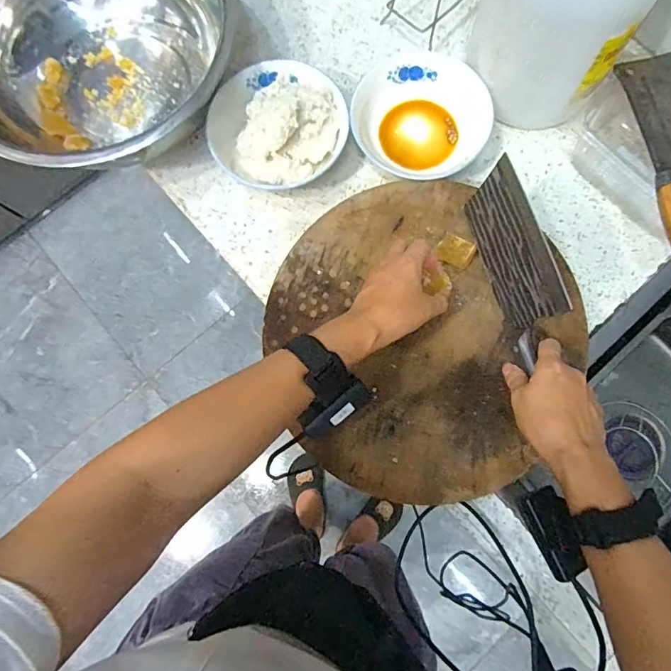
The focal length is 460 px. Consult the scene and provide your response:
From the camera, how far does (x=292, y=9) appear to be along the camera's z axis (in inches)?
26.57

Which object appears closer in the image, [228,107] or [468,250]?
[468,250]

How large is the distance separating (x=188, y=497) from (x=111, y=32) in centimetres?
67.1

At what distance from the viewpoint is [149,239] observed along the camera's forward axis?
4.947ft

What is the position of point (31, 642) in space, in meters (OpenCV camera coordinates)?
(-0.138, 0.142, 0.227)

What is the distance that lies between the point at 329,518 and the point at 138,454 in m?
1.033

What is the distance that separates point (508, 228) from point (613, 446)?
39.9 centimetres

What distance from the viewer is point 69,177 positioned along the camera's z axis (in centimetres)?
153.5

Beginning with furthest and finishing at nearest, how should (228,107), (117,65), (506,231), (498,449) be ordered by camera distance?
(117,65) → (228,107) → (498,449) → (506,231)

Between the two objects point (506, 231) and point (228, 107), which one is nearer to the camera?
point (506, 231)

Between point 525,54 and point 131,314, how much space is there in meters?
1.290

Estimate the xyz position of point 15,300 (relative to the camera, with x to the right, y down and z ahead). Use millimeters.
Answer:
(-957, -105, 1491)

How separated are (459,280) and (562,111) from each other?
10.43 inches

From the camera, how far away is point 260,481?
134.5 centimetres

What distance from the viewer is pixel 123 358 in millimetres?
1422

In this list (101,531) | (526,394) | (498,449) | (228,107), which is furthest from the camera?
(228,107)

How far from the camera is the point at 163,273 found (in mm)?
1484

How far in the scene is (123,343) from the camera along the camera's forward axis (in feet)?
4.698

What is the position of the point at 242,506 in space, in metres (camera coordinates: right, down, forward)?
(-0.255, 0.486, 1.330)

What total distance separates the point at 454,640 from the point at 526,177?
4.053 feet

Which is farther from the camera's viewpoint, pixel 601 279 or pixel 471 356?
pixel 601 279

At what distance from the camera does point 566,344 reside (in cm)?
49.2

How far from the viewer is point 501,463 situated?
1.575ft
